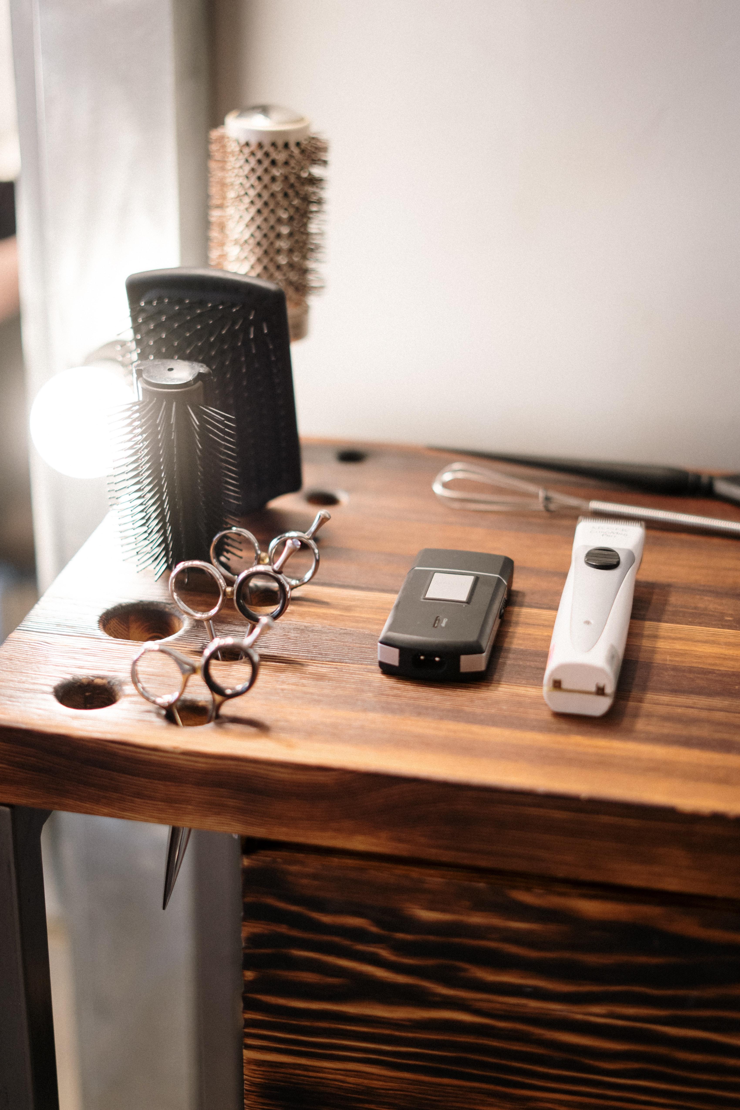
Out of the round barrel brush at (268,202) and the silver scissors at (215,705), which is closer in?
It looks like the silver scissors is nearer.
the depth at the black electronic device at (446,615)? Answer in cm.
I'd estimate 87.3 centimeters.
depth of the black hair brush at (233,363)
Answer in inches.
It's about 37.6 inches away.
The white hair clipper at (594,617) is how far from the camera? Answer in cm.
That's 86.2 centimeters.
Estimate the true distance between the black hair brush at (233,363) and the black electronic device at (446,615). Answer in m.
Estimated: 0.207 meters.
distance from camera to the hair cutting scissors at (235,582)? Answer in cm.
About 91.1 centimeters.
